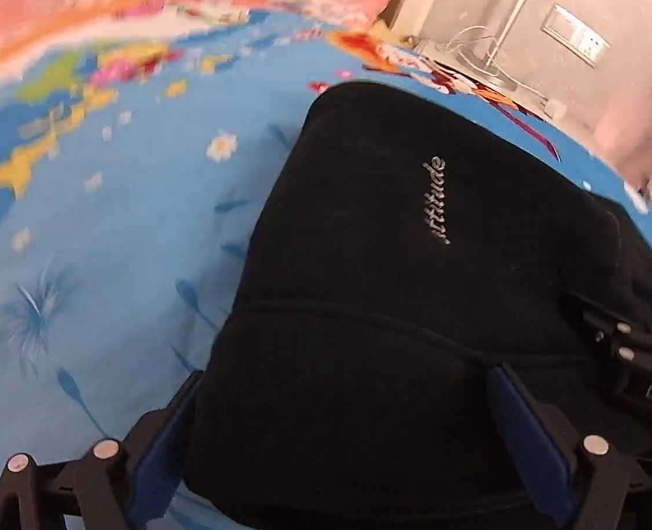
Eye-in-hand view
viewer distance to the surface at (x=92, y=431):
10 cm
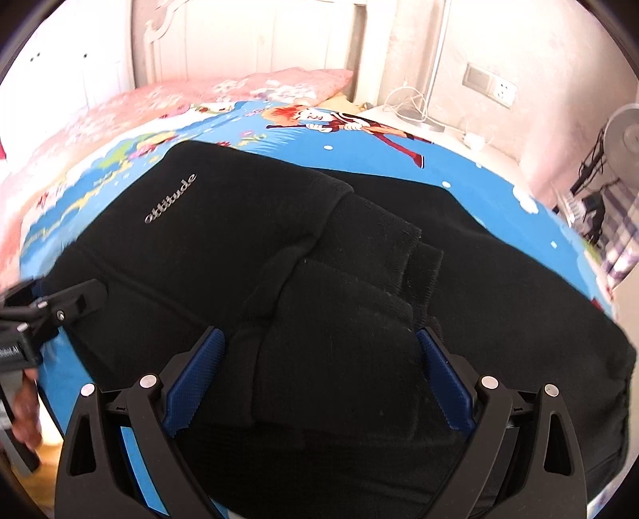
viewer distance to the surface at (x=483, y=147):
55 cm
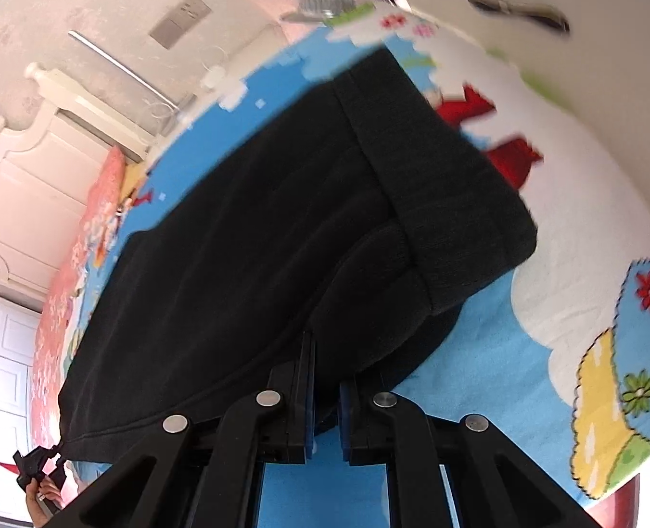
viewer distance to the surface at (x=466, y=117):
17 cm
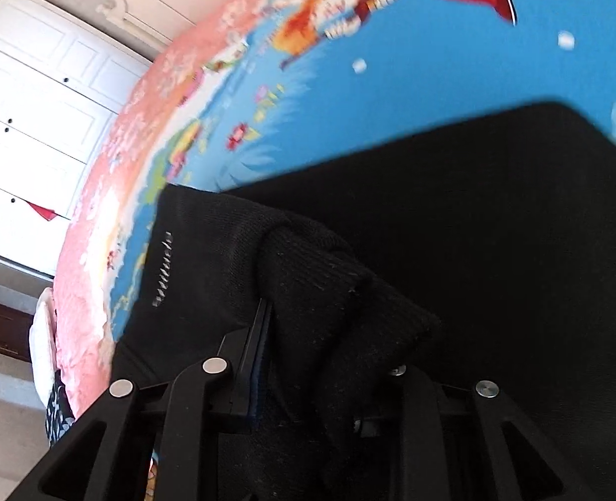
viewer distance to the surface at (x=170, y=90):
77 cm
